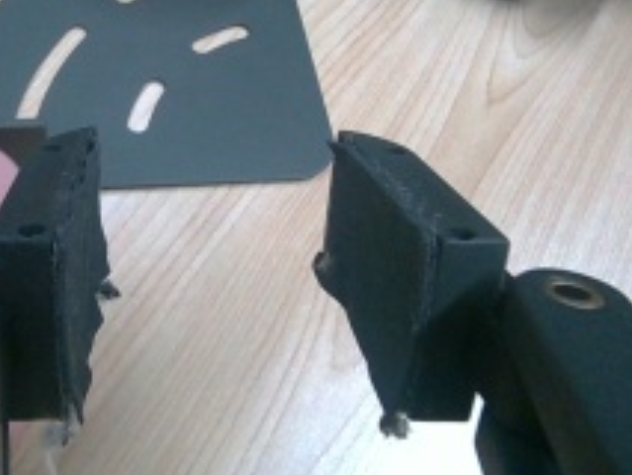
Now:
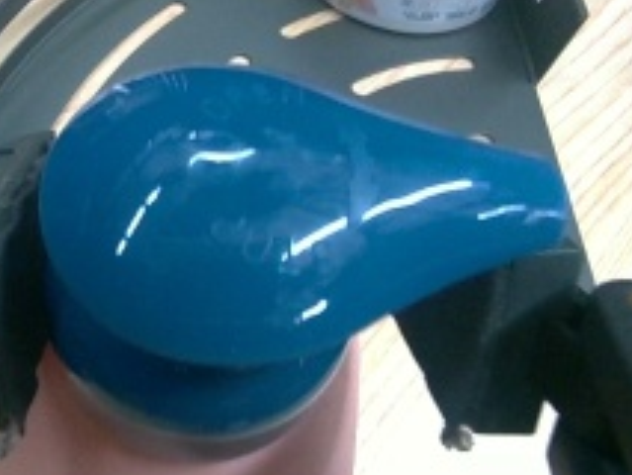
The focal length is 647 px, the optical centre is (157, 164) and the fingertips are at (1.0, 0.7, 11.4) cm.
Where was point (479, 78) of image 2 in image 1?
out of view
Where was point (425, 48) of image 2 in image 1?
out of view
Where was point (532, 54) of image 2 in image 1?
out of view
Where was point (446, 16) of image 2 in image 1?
out of view
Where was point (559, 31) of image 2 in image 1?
out of view
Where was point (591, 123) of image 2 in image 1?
[341, 4]
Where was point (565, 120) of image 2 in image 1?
[317, 4]
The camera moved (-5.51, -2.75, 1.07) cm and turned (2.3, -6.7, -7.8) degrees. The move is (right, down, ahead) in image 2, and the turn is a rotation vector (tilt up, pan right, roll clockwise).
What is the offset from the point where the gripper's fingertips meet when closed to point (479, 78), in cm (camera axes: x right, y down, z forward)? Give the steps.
Match in image 1: out of view, so can't triangulate
Estimated depth ≈ 26.3 cm
Right of the camera = (x − centre x) × depth / focal length = (479 − 157) × 26.3 / 647 = 13.1 cm
Down from the camera = (y − centre y) × depth / focal length = (78 − 164) × 26.3 / 647 = -3.5 cm
From the fingertips = (right, down, depth) − fingertips = (13.1, -3.5, 26.3) − (1.0, 0.7, 11.4) = (12.1, -4.2, 14.9) cm
If I closed now, would that point be between the fingertips? no
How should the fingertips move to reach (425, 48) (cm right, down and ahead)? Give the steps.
Match in image 1: out of view, so can't triangulate
Estimated depth ≈ 27.2 cm
Right of the camera = (x − centre x) × depth / focal length = (425 − 157) × 27.2 / 647 = 11.3 cm
Down from the camera = (y − centre y) × depth / focal length = (48 − 164) × 27.2 / 647 = -4.9 cm
From the fingertips = (right, down, depth) − fingertips = (11.3, -4.9, 27.2) − (1.0, 0.7, 11.4) = (10.3, -5.6, 15.8) cm
If I closed now, would that point be between the fingertips? no
